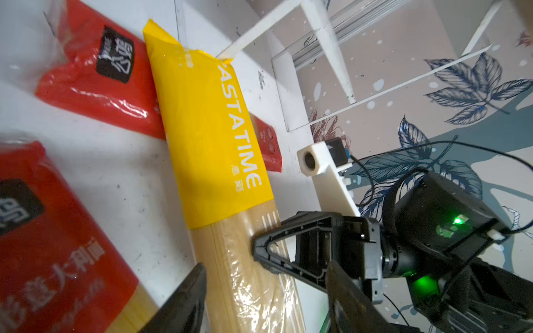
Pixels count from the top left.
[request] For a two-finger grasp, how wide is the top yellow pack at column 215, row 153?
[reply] Roughly 7.5 cm.
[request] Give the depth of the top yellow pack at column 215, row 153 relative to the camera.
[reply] 15.8 cm, roughly.
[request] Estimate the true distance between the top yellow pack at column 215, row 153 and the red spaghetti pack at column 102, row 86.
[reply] The distance is about 9.0 cm.
